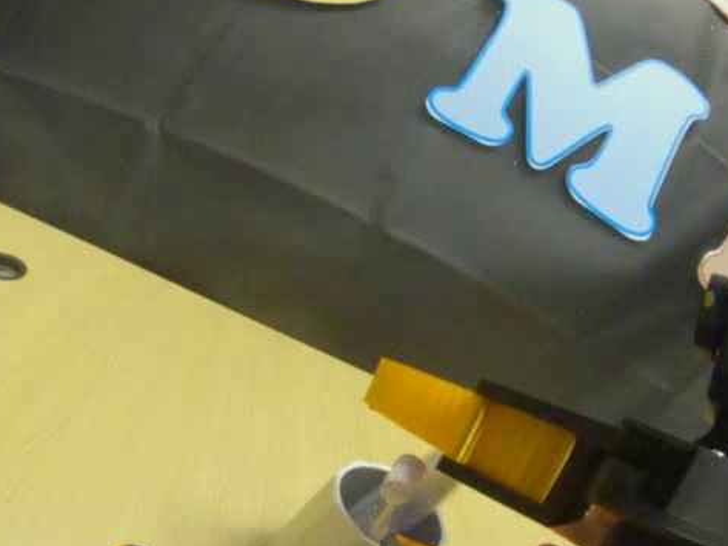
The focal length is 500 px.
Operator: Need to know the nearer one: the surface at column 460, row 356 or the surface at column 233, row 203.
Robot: The surface at column 233, row 203
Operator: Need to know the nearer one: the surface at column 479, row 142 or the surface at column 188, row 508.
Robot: The surface at column 188, row 508
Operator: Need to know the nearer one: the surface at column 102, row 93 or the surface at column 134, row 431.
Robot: The surface at column 134, row 431
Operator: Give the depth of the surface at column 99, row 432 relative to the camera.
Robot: Around 30.4 centimetres
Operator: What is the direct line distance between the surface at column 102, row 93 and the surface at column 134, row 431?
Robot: Around 53.6 centimetres
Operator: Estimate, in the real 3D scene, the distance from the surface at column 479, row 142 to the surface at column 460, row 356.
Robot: Around 35.7 centimetres
